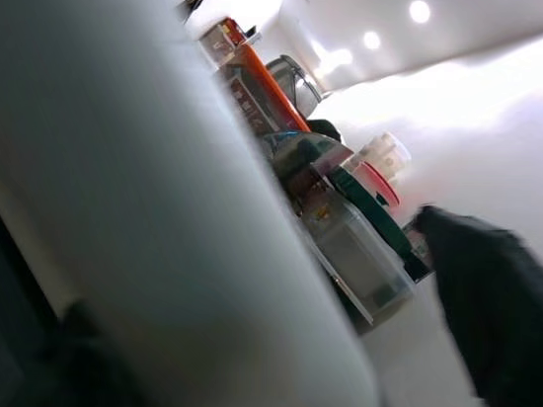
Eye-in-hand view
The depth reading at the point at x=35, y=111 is 5.3 centimetres.
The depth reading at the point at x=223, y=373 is 6.2 centimetres.
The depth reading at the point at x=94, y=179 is 5.5 centimetres.
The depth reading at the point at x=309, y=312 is 6.3 centimetres.
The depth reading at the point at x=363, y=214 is 101.3 centimetres.
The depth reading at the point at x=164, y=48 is 6.2 centimetres.
